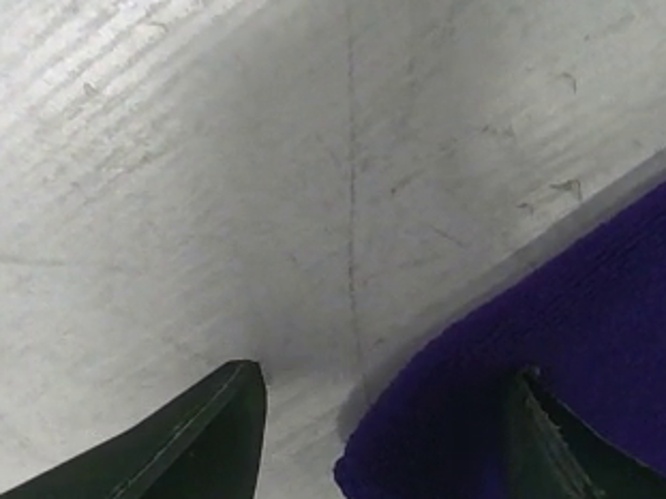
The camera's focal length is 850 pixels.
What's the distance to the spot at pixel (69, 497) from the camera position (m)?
0.088 metres

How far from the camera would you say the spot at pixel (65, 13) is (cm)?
13.5 centimetres

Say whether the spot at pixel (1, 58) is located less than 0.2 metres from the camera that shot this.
yes

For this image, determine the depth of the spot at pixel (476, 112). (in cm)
13.8 centimetres

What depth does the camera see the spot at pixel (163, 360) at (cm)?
15.6 centimetres

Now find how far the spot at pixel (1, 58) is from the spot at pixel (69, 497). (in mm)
78 millimetres

